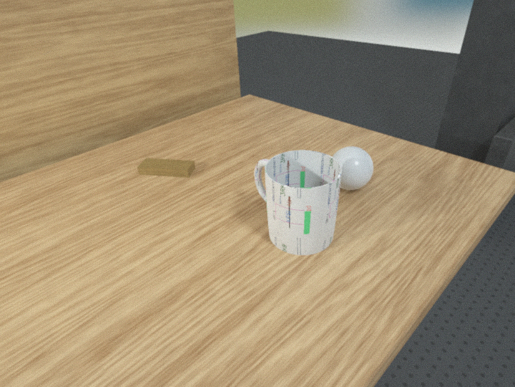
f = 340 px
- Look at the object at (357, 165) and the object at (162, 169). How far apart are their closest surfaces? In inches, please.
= 9.3
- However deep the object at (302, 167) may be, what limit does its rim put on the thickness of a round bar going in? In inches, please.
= 3.5
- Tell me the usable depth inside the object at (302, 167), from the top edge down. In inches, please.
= 3.8
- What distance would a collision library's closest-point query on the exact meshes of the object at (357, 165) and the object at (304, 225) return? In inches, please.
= 2.4
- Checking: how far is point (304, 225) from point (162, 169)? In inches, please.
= 12.1
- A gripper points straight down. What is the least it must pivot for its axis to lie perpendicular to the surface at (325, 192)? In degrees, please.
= 90
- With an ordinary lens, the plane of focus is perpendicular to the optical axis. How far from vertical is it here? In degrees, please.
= 34
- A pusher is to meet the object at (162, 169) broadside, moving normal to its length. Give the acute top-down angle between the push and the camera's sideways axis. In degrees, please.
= 77
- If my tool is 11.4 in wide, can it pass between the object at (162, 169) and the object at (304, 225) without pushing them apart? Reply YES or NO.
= NO
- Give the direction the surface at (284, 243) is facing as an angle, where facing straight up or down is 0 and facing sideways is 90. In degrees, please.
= 87
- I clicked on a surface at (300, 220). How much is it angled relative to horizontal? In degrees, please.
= 89
